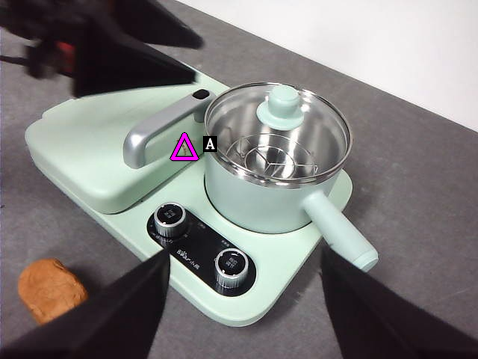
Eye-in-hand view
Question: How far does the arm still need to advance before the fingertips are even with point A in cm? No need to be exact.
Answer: 29 cm ahead.

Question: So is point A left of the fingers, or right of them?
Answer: Left.

